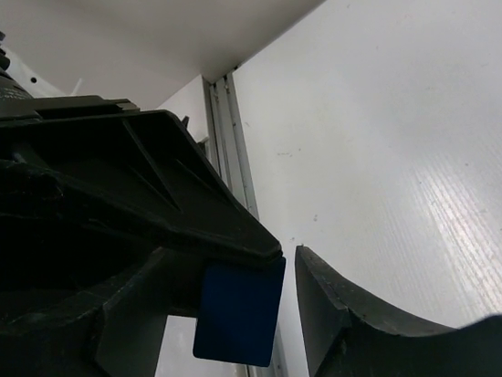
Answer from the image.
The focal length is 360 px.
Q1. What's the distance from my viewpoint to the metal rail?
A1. 646 millimetres.

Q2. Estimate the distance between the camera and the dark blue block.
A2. 131 millimetres.

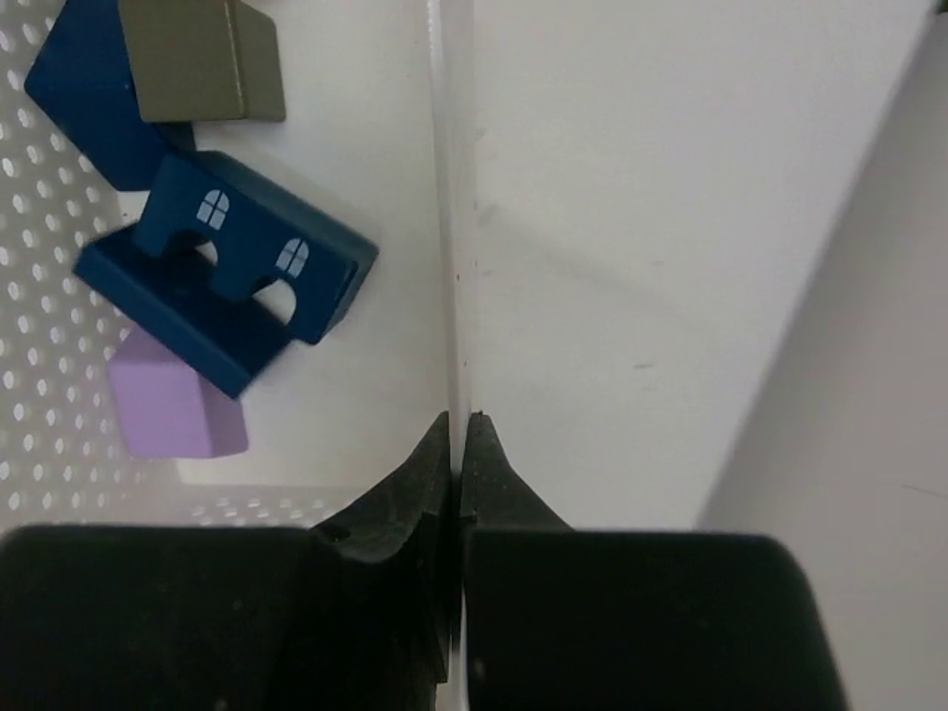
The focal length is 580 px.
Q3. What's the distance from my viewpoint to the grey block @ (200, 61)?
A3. 186 millimetres.

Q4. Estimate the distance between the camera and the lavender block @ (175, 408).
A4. 237 millimetres.

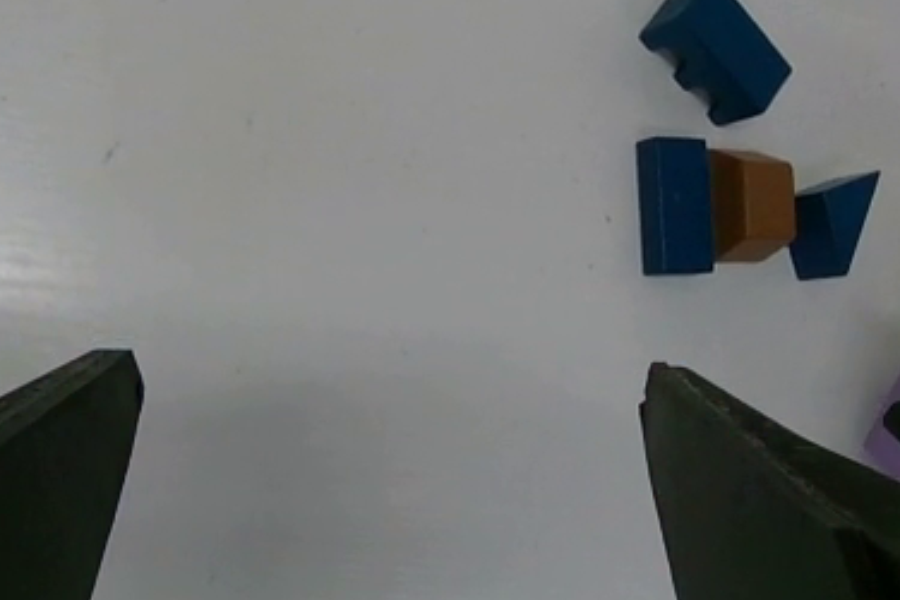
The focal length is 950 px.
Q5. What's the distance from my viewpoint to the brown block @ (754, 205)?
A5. 412 millimetres.

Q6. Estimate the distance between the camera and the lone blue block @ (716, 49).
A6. 401 millimetres.

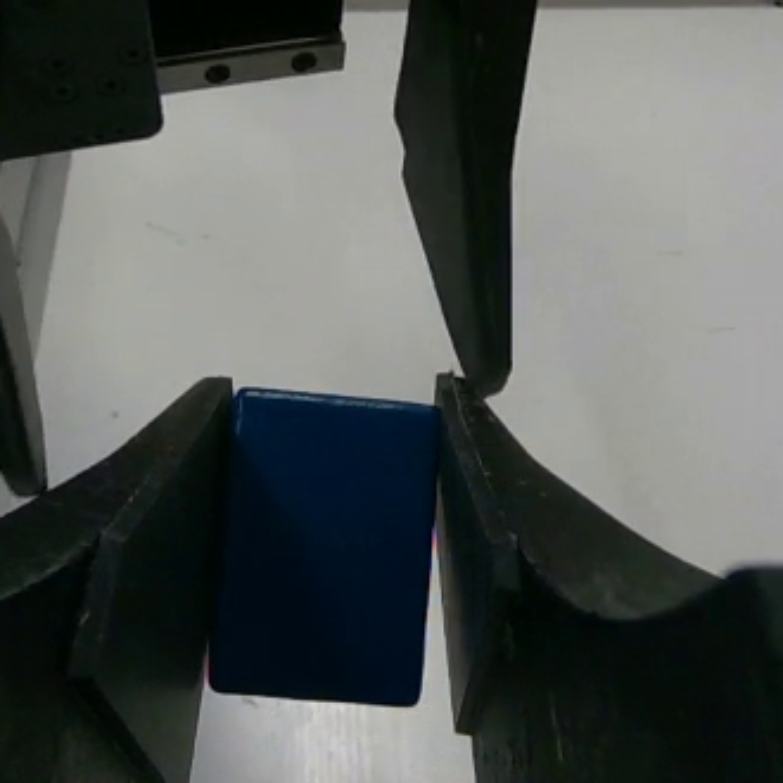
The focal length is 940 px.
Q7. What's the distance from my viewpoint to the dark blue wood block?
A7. 128 millimetres.

